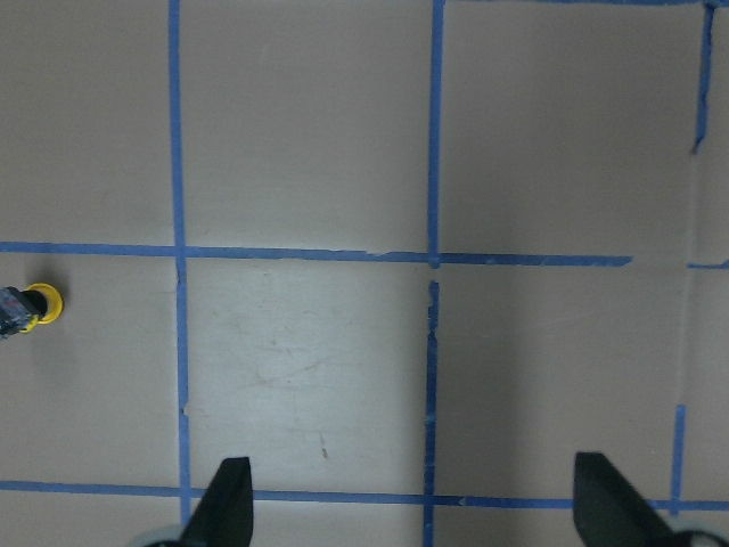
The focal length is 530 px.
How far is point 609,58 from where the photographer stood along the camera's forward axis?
46.8 centimetres

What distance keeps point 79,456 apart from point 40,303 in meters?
0.162

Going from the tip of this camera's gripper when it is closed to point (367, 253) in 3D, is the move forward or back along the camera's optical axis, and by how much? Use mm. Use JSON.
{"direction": "forward", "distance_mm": 333}

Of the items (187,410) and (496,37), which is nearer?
(496,37)

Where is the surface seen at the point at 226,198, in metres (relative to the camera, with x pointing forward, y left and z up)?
(0.491, 0.134, 0.069)

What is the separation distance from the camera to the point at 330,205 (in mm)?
489

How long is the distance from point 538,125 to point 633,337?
0.713 ft

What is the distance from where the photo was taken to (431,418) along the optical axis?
0.509m

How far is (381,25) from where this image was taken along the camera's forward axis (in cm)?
47.1

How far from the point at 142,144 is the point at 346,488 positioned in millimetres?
382

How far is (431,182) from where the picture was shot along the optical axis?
0.484m

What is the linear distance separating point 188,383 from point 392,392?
198 mm

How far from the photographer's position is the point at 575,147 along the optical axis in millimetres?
478

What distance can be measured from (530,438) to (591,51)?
0.361 m

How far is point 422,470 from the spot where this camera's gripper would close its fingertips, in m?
0.381

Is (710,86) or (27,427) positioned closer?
(710,86)

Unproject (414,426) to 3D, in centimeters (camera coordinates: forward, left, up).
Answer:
(51.0, -4.3, -14.9)

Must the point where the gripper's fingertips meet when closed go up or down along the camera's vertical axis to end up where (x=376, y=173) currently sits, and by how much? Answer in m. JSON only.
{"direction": "up", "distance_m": 0.149}

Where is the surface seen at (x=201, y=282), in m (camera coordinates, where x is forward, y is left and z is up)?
(0.500, 0.160, -0.009)

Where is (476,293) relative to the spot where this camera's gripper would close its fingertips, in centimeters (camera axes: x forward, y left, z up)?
(33.4, -8.9, 3.9)

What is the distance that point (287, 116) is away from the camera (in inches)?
18.95

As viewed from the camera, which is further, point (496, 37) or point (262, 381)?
point (262, 381)

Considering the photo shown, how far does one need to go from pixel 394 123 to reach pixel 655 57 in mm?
239

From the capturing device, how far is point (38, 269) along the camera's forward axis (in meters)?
0.504

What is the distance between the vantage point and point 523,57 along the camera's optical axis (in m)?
0.470
